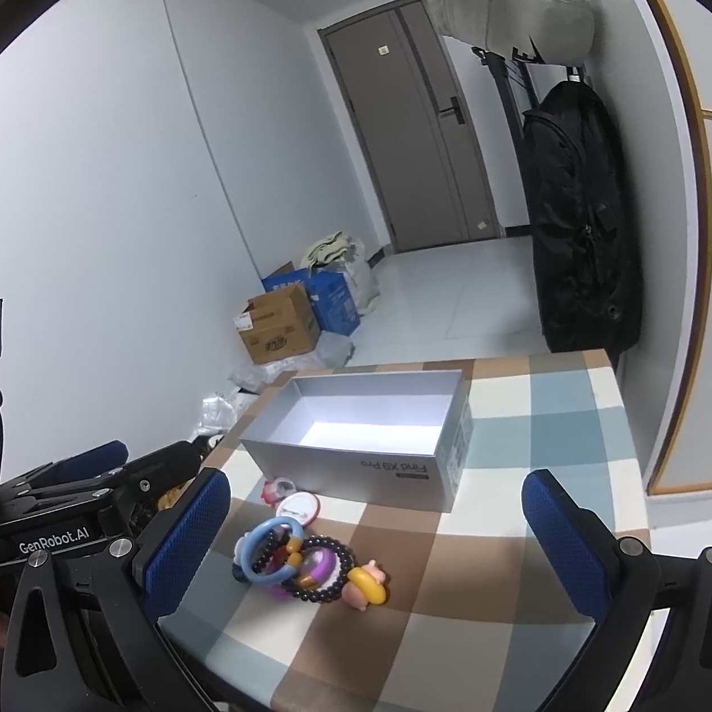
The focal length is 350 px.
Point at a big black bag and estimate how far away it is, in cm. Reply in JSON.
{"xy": [571, 162], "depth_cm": 33.2}
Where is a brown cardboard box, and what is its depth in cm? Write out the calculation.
Pixel: (279, 325)
Endpoints: (240, 338), (313, 313)
Size in the image = √((313 - 240)² + (338 - 313)²) = 77 px
True size ≈ 29.1 cm
Depth = focal length · true size / size in the image = 350 · 29.1 / 77 = 132.3 cm
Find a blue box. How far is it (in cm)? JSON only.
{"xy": [326, 289], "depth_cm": 142.7}
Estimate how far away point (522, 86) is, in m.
0.97
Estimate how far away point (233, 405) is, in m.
1.13
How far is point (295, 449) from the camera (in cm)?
25.9
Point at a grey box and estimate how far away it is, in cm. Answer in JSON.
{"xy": [367, 437], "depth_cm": 33.7}
